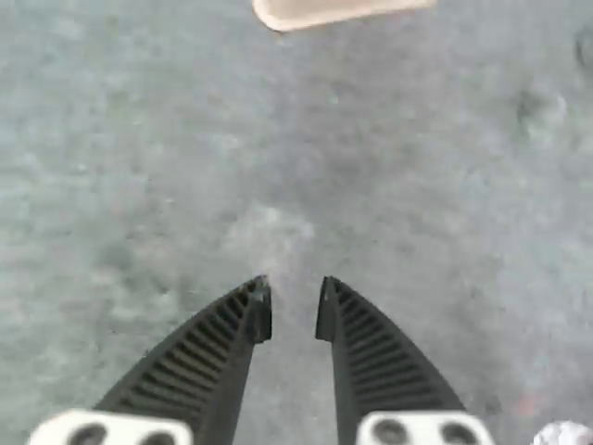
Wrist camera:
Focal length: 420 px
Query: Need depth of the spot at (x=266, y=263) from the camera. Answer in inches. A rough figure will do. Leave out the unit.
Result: 11
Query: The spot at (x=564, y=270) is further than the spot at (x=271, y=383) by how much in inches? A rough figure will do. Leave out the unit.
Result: 2
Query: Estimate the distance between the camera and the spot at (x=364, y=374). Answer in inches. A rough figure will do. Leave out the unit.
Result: 4
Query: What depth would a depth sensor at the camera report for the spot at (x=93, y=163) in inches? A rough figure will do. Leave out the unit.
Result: 10
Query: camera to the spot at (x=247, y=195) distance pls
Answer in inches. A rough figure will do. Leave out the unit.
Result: 11
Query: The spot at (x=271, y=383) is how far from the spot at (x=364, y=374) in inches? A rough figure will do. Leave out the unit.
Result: 7
